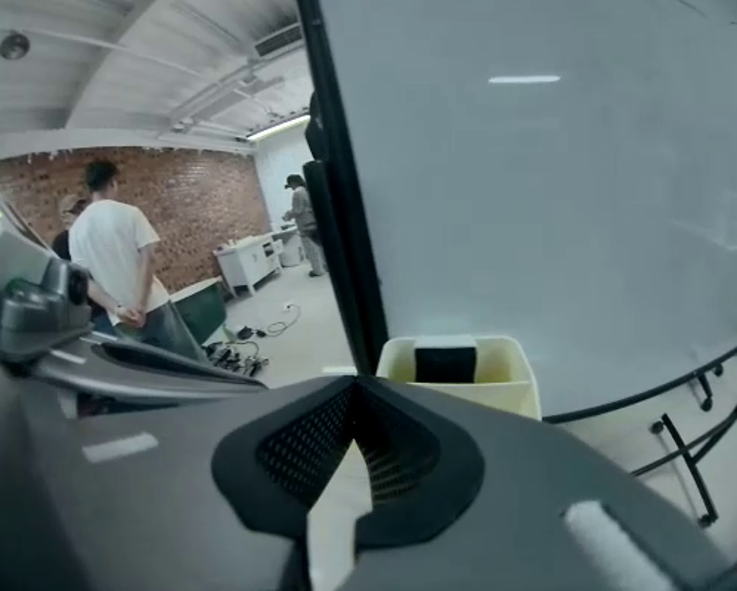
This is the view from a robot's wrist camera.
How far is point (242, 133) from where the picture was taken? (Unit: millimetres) Approximately 2730 millimetres.
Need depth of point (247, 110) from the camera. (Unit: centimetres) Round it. It's 210 centimetres away.
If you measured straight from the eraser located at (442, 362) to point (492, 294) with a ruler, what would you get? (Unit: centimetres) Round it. 7 centimetres
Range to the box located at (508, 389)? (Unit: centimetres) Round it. Roughly 16 centimetres from the viewpoint.
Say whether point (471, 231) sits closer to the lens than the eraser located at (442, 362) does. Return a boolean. true
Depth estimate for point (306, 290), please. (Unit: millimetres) 2868 millimetres, roughly.
